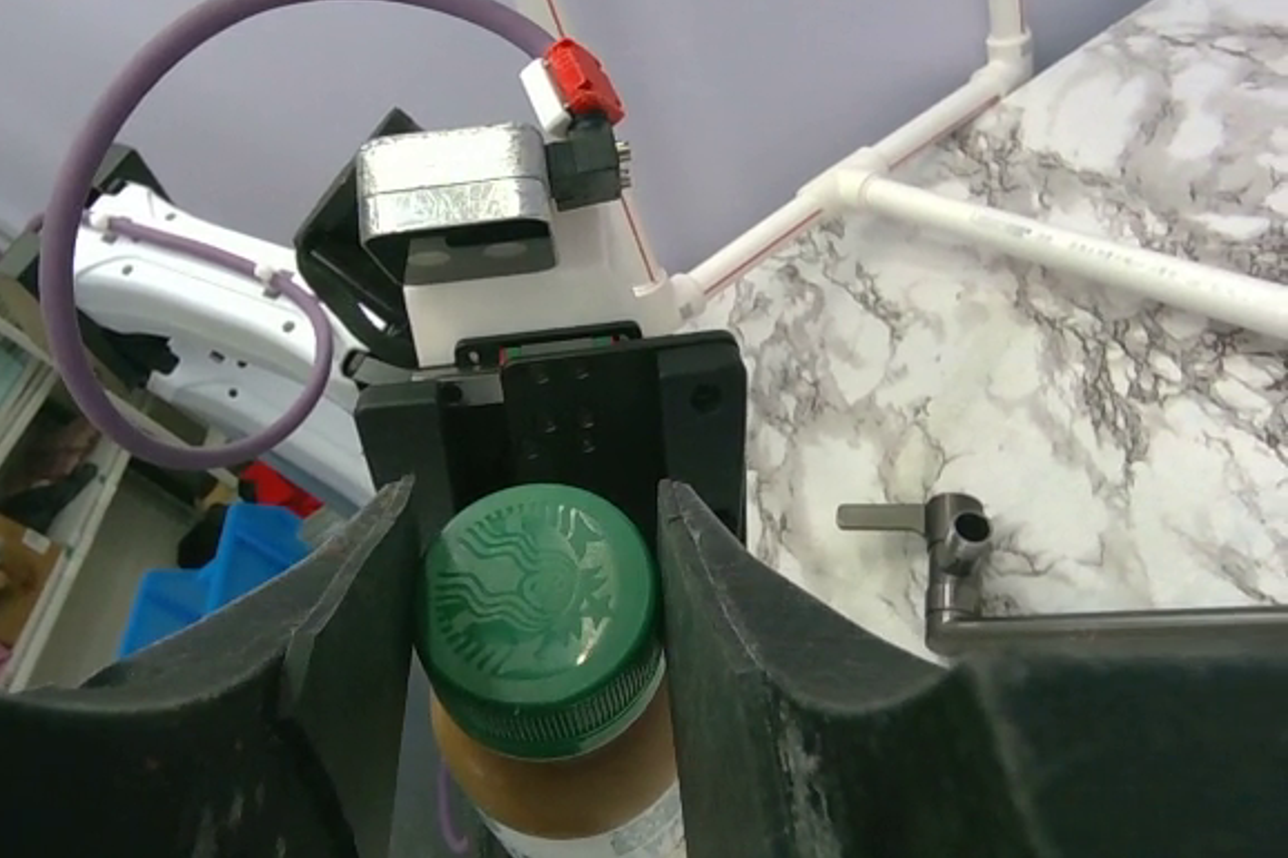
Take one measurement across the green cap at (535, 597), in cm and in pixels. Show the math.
Physical span ~ 4.1 cm
Opposite edges: (529, 487), (545, 758)
Span in the image = sqrt((545 - 529)**2 + (758 - 487)**2) = 271 px
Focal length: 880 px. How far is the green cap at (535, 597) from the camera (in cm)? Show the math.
Distance = focal length * physical span / span in the image = 880 * 4.1 / 271 = 13.3 cm
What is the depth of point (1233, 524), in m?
0.407
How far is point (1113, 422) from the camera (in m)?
0.477
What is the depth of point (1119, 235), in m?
0.550
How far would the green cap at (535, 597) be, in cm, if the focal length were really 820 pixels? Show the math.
Distance = focal length * physical span / span in the image = 820 * 4.1 / 271 = 12.4 cm
